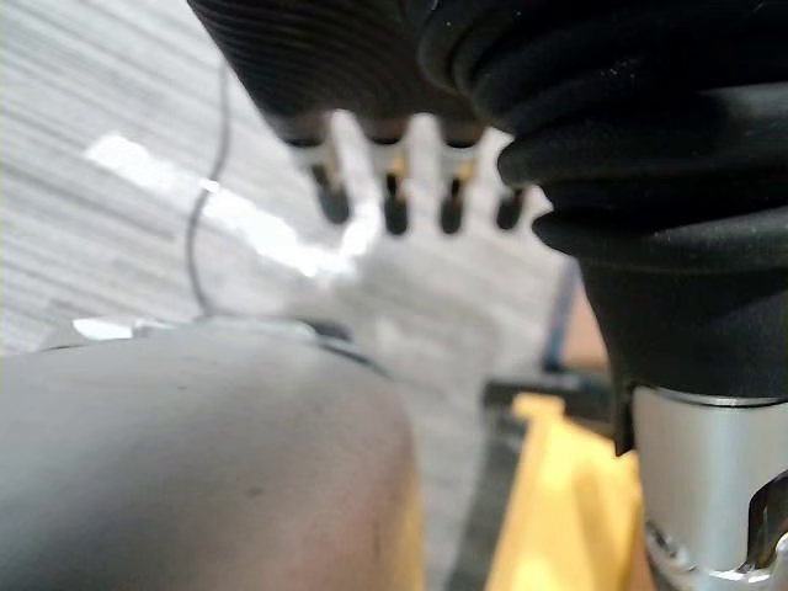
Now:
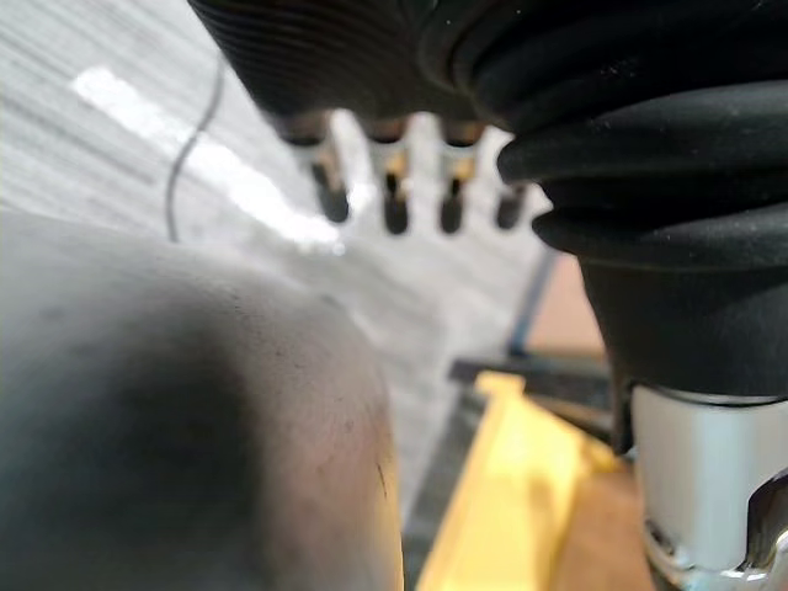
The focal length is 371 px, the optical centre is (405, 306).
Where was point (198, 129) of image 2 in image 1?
[210, 180]
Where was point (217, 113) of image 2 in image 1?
[226, 163]
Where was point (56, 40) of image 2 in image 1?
[68, 112]
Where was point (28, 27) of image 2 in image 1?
[40, 103]
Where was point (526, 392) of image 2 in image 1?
[567, 414]
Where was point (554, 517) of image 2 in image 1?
[614, 548]
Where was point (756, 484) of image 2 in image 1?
on the gripper
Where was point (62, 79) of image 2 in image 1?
[76, 149]
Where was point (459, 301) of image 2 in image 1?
[486, 318]
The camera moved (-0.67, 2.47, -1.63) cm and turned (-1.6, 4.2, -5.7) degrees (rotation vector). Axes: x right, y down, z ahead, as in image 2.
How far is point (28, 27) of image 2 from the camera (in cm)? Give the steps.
Match in image 1: (40, 103)
Lens distortion: too large to triangulate
Depth by eye ≈ 44.8 cm
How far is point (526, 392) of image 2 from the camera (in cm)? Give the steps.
Match in image 1: (567, 414)
Lens distortion: small
With the camera's turn undone = (567, 414) rotated by (1.6, -4.2, 5.7) degrees = (524, 414)
Shift in y = 414 - 392 = 22 px
Pixels from centre = 414 - 306 = 108 px
Depth = (focal length * move down - pixels from centre * move ahead) / shift = (371 * 2.47 - 108 * (-1.63)) / 22 = (916.37 - (-176.04)) / 22 = 1092.41 / 22 = 49.7 cm
